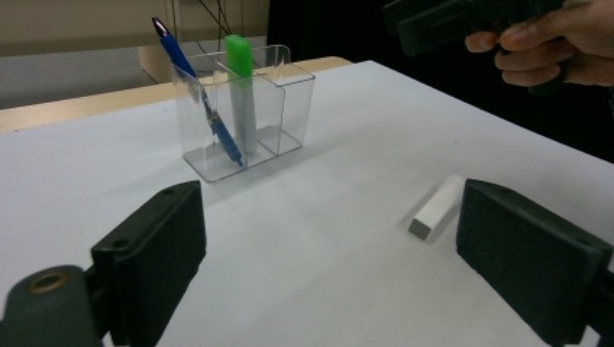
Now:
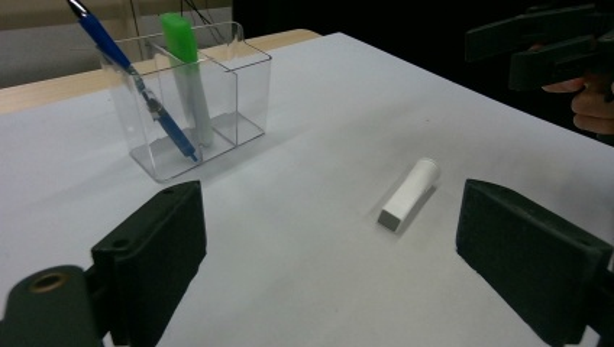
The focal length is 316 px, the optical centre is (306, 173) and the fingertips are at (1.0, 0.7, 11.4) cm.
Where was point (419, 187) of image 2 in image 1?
[449, 200]
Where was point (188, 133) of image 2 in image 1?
[237, 141]
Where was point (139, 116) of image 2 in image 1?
[199, 122]
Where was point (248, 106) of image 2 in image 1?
[289, 121]
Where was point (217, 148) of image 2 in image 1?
[260, 156]
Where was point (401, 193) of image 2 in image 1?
[432, 204]
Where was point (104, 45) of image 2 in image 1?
[178, 60]
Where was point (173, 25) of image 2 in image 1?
[236, 44]
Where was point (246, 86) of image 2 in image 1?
[291, 101]
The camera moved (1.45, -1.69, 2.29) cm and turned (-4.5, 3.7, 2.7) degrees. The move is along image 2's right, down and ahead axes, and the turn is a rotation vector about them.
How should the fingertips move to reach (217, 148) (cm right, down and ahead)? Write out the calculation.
Same point in image 1: (260, 156)
Lens distortion: small
Corrected for the turn = (260, 156) rotated by (4.5, -3.7, -2.7) degrees = (237, 133)
Disparity in x = 237 - 217 = 20 px
Pixels from centre = 237 - 306 = -69 px
Depth = (focal length × move right - pixels from centre × move ahead) / disparity = (316 × 1.45 - (-69) × 2.29) / 20 = (458.2 - (-158.01)) / 20 = 616.21 / 20 = 30.8 cm
Right of the camera = (x - centre x) × depth / focal length = (217 - 306) × 30.8 / 316 = -8.7 cm
Down from the camera = (y - centre y) × depth / focal length = (148 - 173) × 30.8 / 316 = -2.4 cm
From the fingertips = (right, down, depth) - fingertips = (-8.7, -2.4, 30.8) - (1.0, 0.7, 11.4) = (-9.7, -3.1, 19.4) cm
If I closed now, would that point be between the fingertips? no
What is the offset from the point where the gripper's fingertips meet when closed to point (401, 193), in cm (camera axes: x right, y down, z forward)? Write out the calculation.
Same point in image 1: (432, 204)
Lens distortion: small
Corrected for the turn = (432, 204) rotated by (4.5, -3.7, -2.7) degrees = (409, 173)
Disparity in y = 173 - 193 = -20 px
Pixels from centre = 173 - 173 = 0 px
Depth = (focal length × move down - pixels from centre × move ahead) / disparity = (316 × (-1.69) - 0 × 2.29) / (-20) = (-534.04 - 0) / (-20) = -534.04 / (-20) = 26.7 cm
Right of the camera = (x - centre x) × depth / focal length = (401 - 306) × 26.7 / 316 = 8.0 cm
Down from the camera = (y - centre y) × depth / focal length = (193 - 173) × 26.7 / 316 = 1.7 cm
From the fingertips = (right, down, depth) - fingertips = (8.0, 1.7, 26.7) - (1.0, 0.7, 11.4) = (7.0, 1.0, 15.3) cm
If I closed now, would that point be between the fingertips? no
